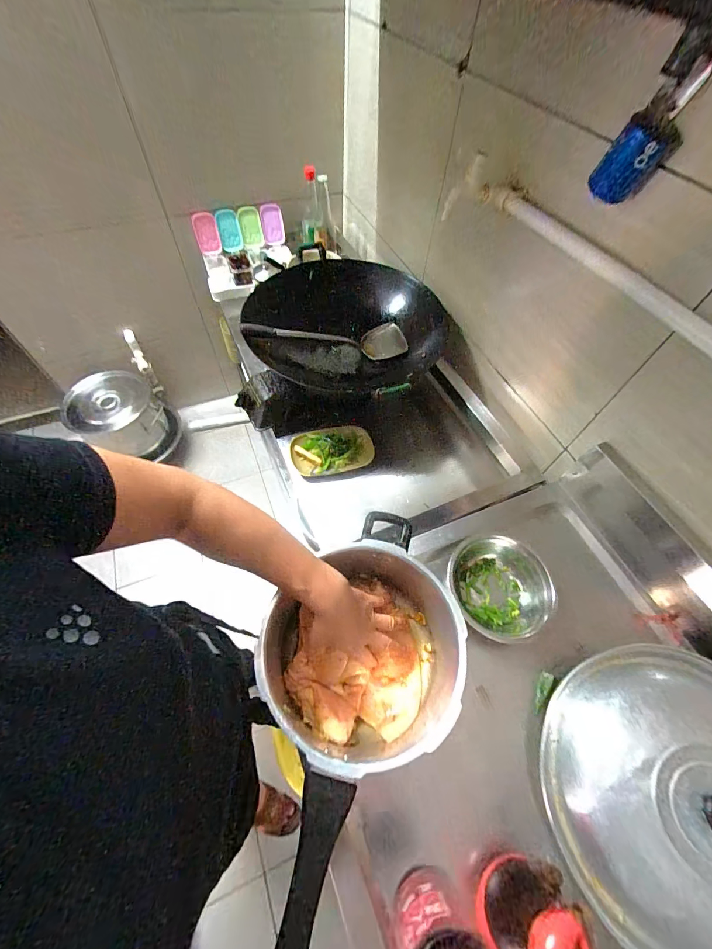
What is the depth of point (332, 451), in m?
0.853
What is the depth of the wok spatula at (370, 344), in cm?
85.7
